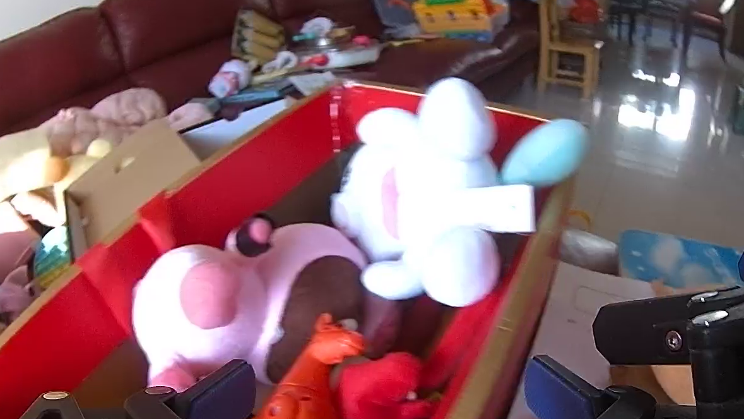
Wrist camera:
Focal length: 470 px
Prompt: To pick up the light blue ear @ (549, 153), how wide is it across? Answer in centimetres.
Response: 4.1

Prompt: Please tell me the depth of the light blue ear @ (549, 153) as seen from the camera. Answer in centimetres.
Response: 30.7

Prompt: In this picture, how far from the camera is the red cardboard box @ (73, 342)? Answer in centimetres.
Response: 27.6

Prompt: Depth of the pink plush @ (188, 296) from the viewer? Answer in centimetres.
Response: 25.6

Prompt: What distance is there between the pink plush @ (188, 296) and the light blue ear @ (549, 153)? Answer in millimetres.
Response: 250

